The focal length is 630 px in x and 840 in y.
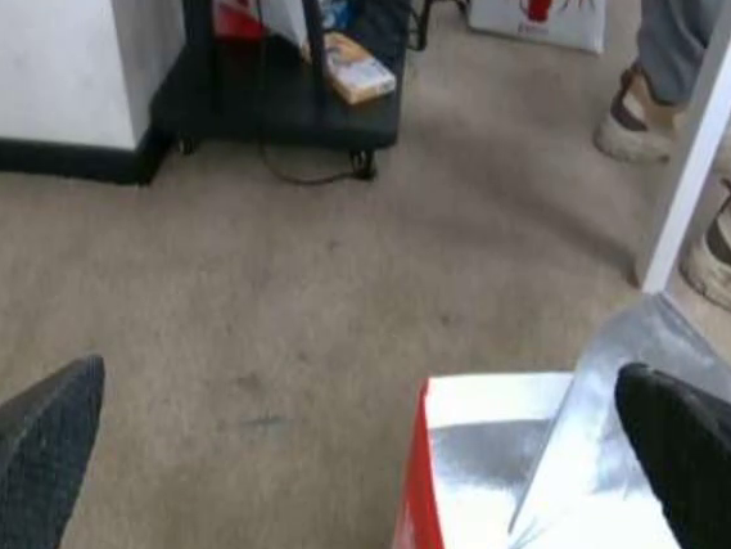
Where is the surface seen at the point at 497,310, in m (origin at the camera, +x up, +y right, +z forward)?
(-0.041, 0.184, 0.911)

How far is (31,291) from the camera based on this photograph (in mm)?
869

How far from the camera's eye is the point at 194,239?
96.9 centimetres

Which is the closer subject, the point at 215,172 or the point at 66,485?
the point at 66,485

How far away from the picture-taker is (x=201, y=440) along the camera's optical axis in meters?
0.725

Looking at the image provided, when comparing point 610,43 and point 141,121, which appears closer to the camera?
point 141,121

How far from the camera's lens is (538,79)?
139.7 centimetres

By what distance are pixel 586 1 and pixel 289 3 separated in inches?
27.05

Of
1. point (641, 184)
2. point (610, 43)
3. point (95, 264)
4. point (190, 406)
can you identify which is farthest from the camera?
point (610, 43)

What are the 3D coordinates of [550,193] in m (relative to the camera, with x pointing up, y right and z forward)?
(0.100, 0.311, 1.117)

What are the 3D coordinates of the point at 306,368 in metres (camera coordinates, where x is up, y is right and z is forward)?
(-0.094, -0.080, 0.813)

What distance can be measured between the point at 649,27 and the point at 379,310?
24.57 inches

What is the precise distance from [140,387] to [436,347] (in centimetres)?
39.2

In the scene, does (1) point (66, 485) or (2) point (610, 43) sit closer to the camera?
(1) point (66, 485)

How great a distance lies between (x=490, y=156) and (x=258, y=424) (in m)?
0.633

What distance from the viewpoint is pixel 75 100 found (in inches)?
39.13

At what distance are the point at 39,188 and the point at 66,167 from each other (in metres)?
0.052

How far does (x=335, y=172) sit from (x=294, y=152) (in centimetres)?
9.0

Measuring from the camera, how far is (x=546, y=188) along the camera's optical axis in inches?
44.20

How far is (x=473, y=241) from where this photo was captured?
3.336ft

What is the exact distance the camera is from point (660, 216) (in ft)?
2.971

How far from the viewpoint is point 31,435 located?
0.083m

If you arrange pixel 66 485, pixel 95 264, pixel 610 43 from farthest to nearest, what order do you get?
pixel 610 43
pixel 95 264
pixel 66 485
